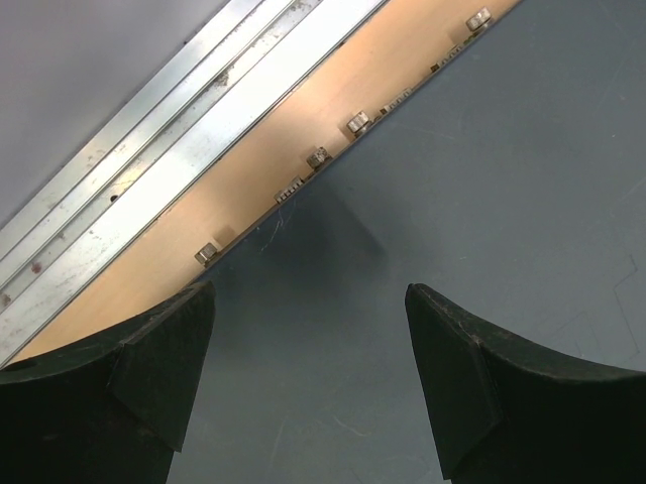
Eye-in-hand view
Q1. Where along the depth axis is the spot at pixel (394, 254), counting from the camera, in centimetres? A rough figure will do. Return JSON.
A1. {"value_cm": 17}

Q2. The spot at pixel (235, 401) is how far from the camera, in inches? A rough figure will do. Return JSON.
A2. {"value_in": 7}

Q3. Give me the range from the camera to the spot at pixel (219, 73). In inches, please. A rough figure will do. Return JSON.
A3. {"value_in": 8}

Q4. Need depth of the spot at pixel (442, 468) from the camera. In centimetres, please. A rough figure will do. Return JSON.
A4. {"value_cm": 11}

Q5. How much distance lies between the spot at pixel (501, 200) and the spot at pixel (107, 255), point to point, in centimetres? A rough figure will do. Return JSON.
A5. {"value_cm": 20}

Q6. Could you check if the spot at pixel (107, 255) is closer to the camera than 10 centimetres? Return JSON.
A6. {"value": false}

